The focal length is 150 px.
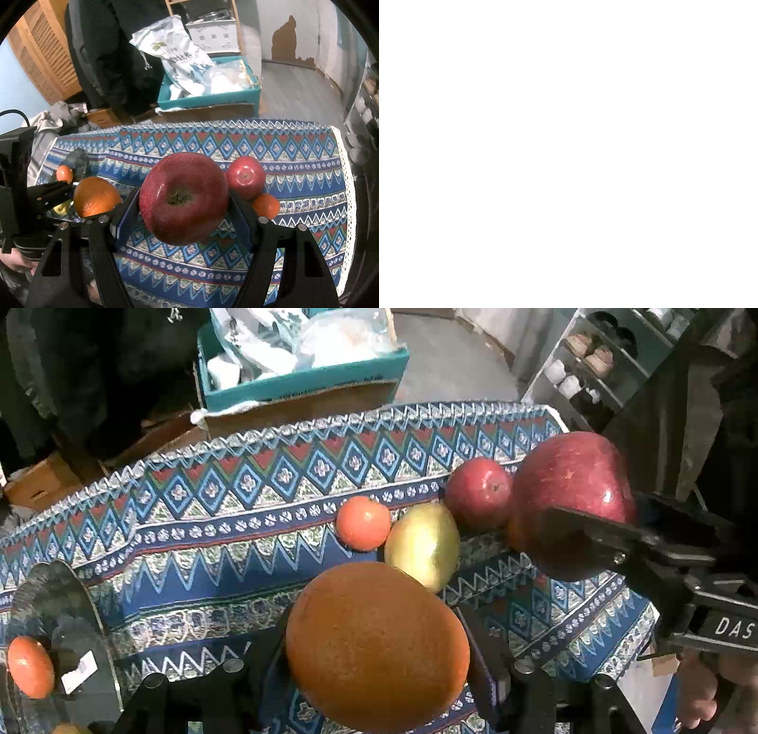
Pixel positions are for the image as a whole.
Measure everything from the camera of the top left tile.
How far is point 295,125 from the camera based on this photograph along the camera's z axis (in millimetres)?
253

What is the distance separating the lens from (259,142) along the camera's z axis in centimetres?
27.5

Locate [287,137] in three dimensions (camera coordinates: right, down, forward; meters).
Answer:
(0.221, -0.033, 0.254)

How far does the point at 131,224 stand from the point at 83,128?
44.10 inches

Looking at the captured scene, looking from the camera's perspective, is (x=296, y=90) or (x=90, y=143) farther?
(x=296, y=90)

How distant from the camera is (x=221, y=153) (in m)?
0.293

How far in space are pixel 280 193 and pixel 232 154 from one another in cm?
12.6

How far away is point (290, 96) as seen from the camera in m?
0.793

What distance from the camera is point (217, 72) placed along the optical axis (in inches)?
16.99

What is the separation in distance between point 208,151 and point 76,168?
1.424 ft

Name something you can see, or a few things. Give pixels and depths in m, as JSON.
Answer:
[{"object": "big red apple", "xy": [182, 196], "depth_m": 0.080}, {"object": "orange", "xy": [96, 196], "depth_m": 0.139}]

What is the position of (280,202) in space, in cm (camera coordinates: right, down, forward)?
(17.6, 8.9, 21.2)

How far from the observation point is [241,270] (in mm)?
165

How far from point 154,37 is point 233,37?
344 millimetres

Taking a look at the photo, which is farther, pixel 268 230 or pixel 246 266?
pixel 246 266

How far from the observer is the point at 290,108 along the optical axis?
739mm

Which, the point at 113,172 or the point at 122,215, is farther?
the point at 113,172

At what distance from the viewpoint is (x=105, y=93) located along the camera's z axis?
0.556 meters
